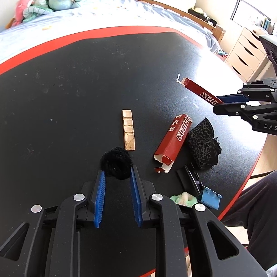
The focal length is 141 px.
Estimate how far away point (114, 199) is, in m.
0.140
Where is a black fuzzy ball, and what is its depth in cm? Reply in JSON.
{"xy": [116, 162], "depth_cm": 11.6}
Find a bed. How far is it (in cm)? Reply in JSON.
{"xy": [48, 34], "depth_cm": 45.4}
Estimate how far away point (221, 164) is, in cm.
16.5
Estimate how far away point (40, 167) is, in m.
0.149
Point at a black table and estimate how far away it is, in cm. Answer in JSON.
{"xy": [48, 109], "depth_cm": 18.7}
